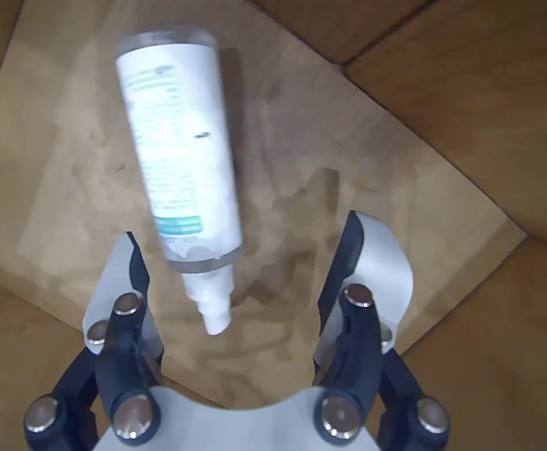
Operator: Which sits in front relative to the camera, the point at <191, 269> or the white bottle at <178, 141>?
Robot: the white bottle at <178, 141>
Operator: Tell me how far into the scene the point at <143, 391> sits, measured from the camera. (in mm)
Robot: approximately 60 mm
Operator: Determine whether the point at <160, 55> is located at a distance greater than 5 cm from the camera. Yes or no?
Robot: yes
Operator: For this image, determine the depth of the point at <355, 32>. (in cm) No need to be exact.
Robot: approximately 9 cm
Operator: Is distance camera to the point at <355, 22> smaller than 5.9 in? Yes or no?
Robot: yes
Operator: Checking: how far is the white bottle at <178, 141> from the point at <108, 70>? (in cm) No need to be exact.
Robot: approximately 8 cm
